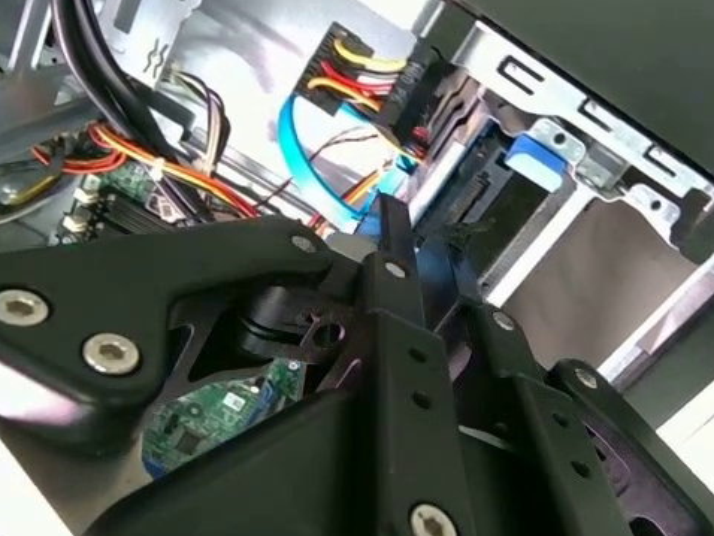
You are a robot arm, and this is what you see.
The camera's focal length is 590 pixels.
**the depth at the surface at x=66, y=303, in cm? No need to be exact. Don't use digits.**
Seven centimetres.

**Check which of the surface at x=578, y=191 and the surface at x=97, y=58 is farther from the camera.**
The surface at x=97, y=58.

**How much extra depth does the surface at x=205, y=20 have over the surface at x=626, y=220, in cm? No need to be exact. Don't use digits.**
Five centimetres.

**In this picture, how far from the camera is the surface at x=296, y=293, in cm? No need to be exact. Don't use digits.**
Eleven centimetres.

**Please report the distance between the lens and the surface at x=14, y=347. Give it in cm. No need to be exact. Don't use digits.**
Six centimetres.

